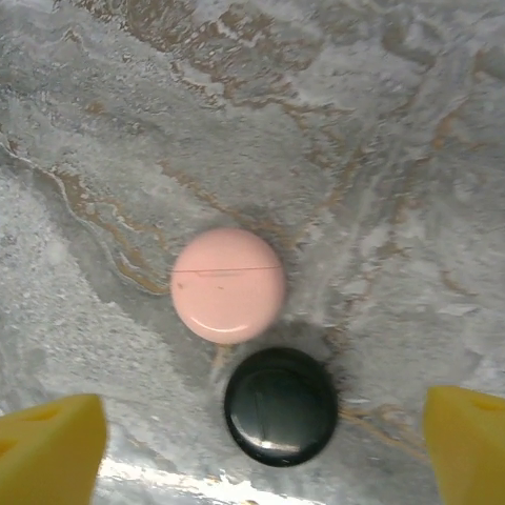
How wide does the hand have to open to take the charging case near (280, 407) (mm)? -> 48 mm
How far into the scene is the charging case near (280, 407), counting from the camera (mm)? -> 167 mm
Checking: how far is the grey marbled tabletop near (468, 158) from my camera right now (mm)? -> 174 mm
